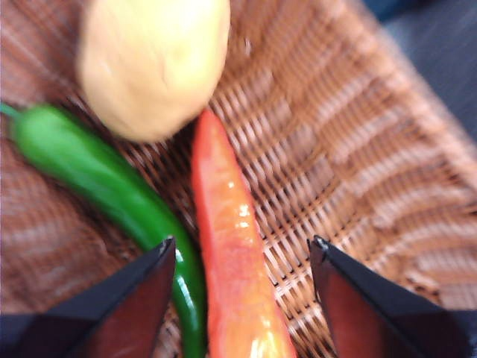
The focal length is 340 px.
1. Left or right of the gripper: the green pepper at (98, 180)?
Left.
2. How far ahead of your fingertips is the green pepper at (98, 180), counting only the way the gripper faces? Roughly is fine.
4 centimeters or so.
3. gripper has to go right for the blurred potato at (153, 63)? True or false?
False
